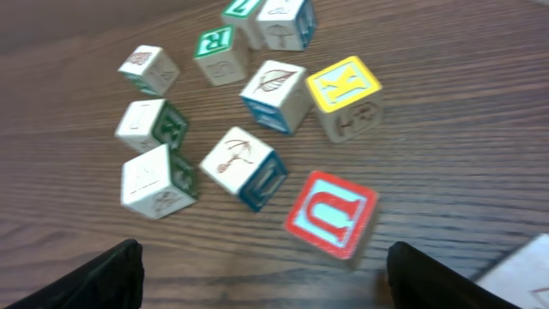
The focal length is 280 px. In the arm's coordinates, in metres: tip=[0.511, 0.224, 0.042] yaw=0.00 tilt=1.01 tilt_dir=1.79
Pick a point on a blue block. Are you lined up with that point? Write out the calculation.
Blue block: pixel (268, 178)
Where the gripper would land if lowered vertically: (303, 274)
Gap right in the image ≈ -0.013 m
Gap up in the image ≈ 0.046 m
Image right, in the arm's axes = (cos(yaw), sin(yaw)) = (cos(0.00), sin(0.00)) = (1.000, 0.000)
Image up, in the arm's axes = (-sin(yaw), cos(yaw)) = (0.000, 1.000)
Move = gap right · image right + gap up · image up = -0.013 · (1.000, 0.000) + 0.046 · (0.000, 1.000) = (-0.013, 0.046) m
Goal = tip + move = (0.511, 0.224) + (-0.013, 0.046) = (0.498, 0.270) m
Length of the move = √((-0.013)² + 0.046²) = 0.048 m
Lined up (within 0.02 m)? 0.048 ≥ 0.02, so no
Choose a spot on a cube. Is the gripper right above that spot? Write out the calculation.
Cube: pixel (243, 164)
Where the gripper would land if lowered vertically: (303, 274)
Gap right in the image ≈ -0.021 m
Gap up in the image ≈ 0.048 m
Image right, in the arm's axes = (cos(yaw), sin(yaw)) = (cos(0.00), sin(0.00)) = (1.000, 0.000)
Image up, in the arm's axes = (-sin(yaw), cos(yaw)) = (0.000, 1.000)
Move = gap right · image right + gap up · image up = -0.021 · (1.000, 0.000) + 0.048 · (0.000, 1.000) = (-0.021, 0.048) m
Goal = tip + move = (0.511, 0.224) + (-0.021, 0.048) = (0.490, 0.272) m
Length of the move = √((-0.021)² + 0.048²) = 0.052 m
Lined up (within 0.02 m)? 0.052 ≥ 0.02, so no
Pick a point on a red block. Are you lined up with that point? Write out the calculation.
Red block: pixel (330, 220)
Where the gripper would land if lowered vertically: (303, 274)
Gap right in the image ≈ 0.019 m
Gap up in the image ≈ 0.016 m
Image right, in the arm's axes = (cos(yaw), sin(yaw)) = (cos(0.00), sin(0.00)) = (1.000, 0.000)
Image up, in the arm's axes = (-sin(yaw), cos(yaw)) = (0.000, 1.000)
Move = gap right · image right + gap up · image up = 0.019 · (1.000, 0.000) + 0.016 · (0.000, 1.000) = (0.019, 0.016) m
Goal = tip + move = (0.511, 0.224) + (0.019, 0.016) = (0.530, 0.240) m
Length of the move = √(0.019² + 0.016²) = 0.025 m
Lined up (within 0.02 m)? 0.025 ≥ 0.02, so no
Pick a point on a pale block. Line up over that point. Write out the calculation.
Pale block: pixel (159, 190)
Where the gripper would land if lowered vertically: (303, 274)
Gap right in the image ≈ -0.071 m
Gap up in the image ≈ 0.041 m
Image right, in the arm's axes = (cos(yaw), sin(yaw)) = (cos(0.00), sin(0.00)) = (1.000, 0.000)
Image up, in the arm's axes = (-sin(yaw), cos(yaw)) = (0.000, 1.000)
Move = gap right · image right + gap up · image up = -0.071 · (1.000, 0.000) + 0.041 · (0.000, 1.000) = (-0.071, 0.041) m
Goal = tip + move = (0.511, 0.224) + (-0.071, 0.041) = (0.440, 0.265) m
Length of the move = √((-0.071)² + 0.041²) = 0.082 m
Already lined up (within 0.02 m)? 0.082 ≥ 0.02, so no
